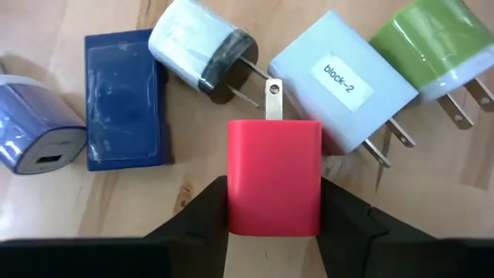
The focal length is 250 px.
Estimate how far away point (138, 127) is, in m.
0.107
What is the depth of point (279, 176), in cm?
8.3
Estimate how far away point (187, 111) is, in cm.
12.3
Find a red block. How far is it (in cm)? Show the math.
Pixel: (273, 146)
Edge pixels: (273, 236), (275, 121)
Apparent size = sqrt((275 - 273)^2 + (236 - 121)^2) = 115 px
True size: about 3.8 cm
Depth = focal length * true size / apparent size = 250 * 3.8 / 115 = 8.3 cm
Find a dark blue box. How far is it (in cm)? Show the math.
Pixel: (126, 76)
Edge pixels: (122, 32), (129, 166)
Apparent size = sqrt((129 - 122)^2 + (166 - 32)^2) = 134 px
True size: about 6.0 cm
Depth = focal length * true size / apparent size = 250 * 6.0 / 134 = 11.2 cm
